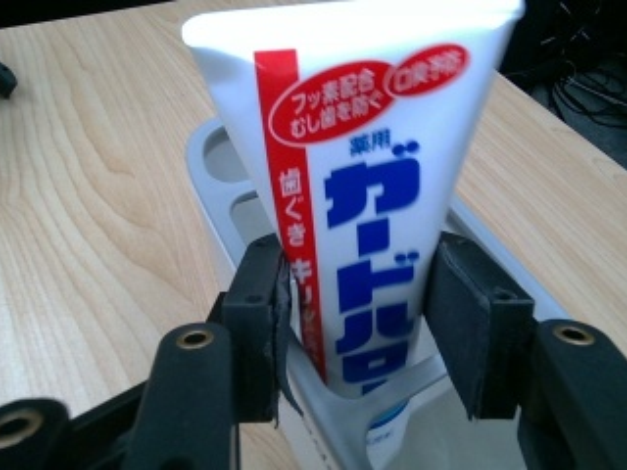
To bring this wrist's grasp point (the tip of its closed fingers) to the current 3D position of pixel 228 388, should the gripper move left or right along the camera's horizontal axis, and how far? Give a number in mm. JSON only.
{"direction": "left", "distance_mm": 23}

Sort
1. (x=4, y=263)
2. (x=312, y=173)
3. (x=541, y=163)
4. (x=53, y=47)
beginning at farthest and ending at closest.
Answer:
1. (x=53, y=47)
2. (x=541, y=163)
3. (x=4, y=263)
4. (x=312, y=173)

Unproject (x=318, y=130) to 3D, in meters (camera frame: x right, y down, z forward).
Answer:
(0.001, -0.017, 0.069)

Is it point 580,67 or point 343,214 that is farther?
point 580,67

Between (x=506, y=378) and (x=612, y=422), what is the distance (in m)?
0.024

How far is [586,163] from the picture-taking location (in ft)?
1.112

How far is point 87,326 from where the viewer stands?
0.226 meters

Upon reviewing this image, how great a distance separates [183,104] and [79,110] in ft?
0.251

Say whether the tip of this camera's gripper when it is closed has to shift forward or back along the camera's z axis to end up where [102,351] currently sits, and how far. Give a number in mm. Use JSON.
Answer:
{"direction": "forward", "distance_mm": 106}

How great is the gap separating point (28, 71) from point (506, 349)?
0.414m

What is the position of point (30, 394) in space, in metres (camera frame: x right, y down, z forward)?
(-0.134, 0.076, 0.203)

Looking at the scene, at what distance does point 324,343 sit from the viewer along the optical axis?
0.091 metres

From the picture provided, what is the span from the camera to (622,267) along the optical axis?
0.911 ft

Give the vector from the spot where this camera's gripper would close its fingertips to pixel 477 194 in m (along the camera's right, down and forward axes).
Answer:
(0.108, -0.038, 0.196)

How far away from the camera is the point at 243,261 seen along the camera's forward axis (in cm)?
8.7

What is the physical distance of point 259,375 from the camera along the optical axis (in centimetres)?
7.5

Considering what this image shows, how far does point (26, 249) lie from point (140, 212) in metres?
0.066

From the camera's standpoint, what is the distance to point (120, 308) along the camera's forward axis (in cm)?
23.3

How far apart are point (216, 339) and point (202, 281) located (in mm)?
187

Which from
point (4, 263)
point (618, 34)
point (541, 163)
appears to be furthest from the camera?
point (618, 34)

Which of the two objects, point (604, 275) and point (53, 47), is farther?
point (53, 47)

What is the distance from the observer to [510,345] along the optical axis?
72 mm

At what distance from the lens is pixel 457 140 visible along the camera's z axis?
2.93 inches

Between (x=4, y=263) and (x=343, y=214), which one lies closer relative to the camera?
(x=343, y=214)

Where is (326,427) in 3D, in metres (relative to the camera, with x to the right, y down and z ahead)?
(0.003, 0.041, 0.090)

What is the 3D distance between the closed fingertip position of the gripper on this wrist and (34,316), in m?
0.200
